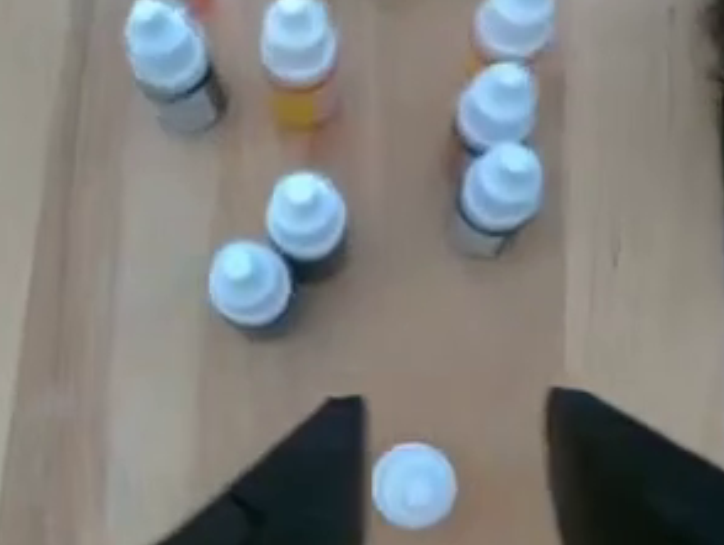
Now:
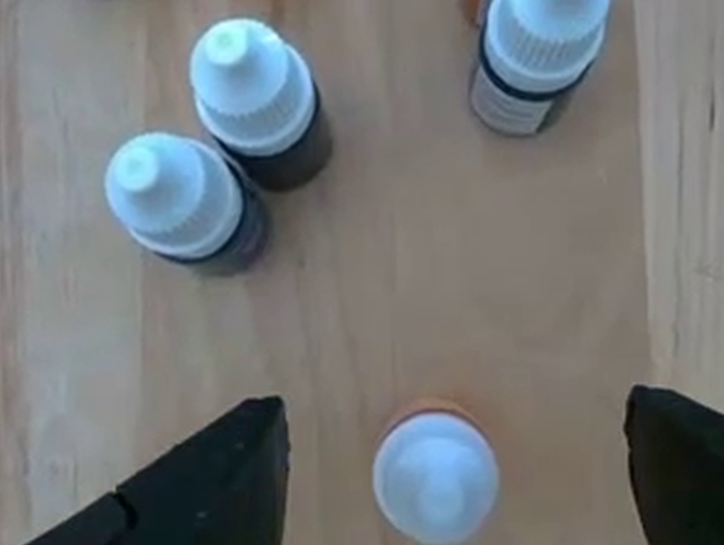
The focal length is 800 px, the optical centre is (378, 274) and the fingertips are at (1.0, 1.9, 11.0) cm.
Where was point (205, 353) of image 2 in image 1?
[247, 398]
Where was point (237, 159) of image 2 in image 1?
[288, 260]
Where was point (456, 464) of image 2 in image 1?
[428, 472]
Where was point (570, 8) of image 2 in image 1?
[517, 183]
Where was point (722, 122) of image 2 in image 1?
[623, 261]
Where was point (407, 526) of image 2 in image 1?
[393, 513]
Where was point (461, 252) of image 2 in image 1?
[436, 337]
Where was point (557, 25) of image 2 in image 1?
[509, 193]
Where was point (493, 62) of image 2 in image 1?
[465, 209]
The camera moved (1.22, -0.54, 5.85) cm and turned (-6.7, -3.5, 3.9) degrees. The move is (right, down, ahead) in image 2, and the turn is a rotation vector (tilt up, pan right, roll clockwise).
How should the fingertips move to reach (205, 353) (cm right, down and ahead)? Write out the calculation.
Match in image 1: (247, 398)
Lens distortion: small
Corrected for the turn = (247, 398) rotated by (6.7, 3.5, -3.9) degrees = (303, 310)
Shift in x = 303 - 205 = 98 px
Pixels from centre = 303 - 378 = -75 px
Depth = (focal length * move right - pixels from centre * move ahead) / shift = (800 * 1.22 - (-75) * 5.85) / 98 = (976 - (-438.75)) / 98 = 1414.75 / 98 = 14.4 cm
Right of the camera = (x - centre x) * depth / focal length = (205 - 378) * 14.4 / 800 = -3.1 cm
Down from the camera = (y - centre y) * depth / focal length = (353 - 274) * 14.4 / 800 = 1.4 cm
Offset = (right, down, depth) - fingertips = (-3.1, 1.4, 14.4) - (1.0, 1.9, 11.0) = (-4.1, -0.5, 3.4) cm
Would the fingertips close on that exact spot? no
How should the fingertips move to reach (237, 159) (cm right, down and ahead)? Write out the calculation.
Match in image 1: (288, 260)
Lens distortion: small
Corrected for the turn = (288, 260) rotated by (6.7, 3.5, -3.9) degrees = (333, 171)
Shift in x = 333 - 237 = 96 px
Pixels from centre = 333 - 378 = -45 px
Depth = (focal length * move right - pixels from centre * move ahead) / shift = (800 * 1.22 - (-45) * 5.85) / 96 = (976 - (-263.25)) / 96 = 1239.25 / 96 = 12.9 cm
Right of the camera = (x - centre x) * depth / focal length = (237 - 378) * 12.9 / 800 = -2.3 cm
Down from the camera = (y - centre y) * depth / focal length = (159 - 274) * 12.9 / 800 = -1.9 cm
Offset = (right, down, depth) - fingertips = (-2.3, -1.9, 12.9) - (1.0, 1.9, 11.0) = (-3.3, -3.8, 1.9) cm
Would the fingertips close on that exact spot? no
